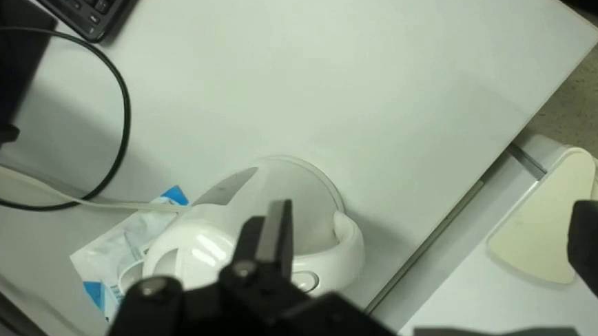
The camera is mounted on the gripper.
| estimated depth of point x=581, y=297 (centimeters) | 45 |
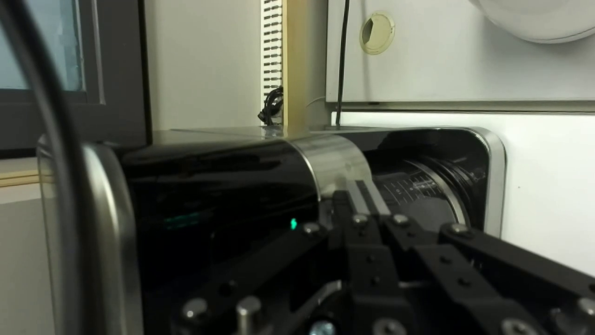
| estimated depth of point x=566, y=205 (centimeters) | 32 |
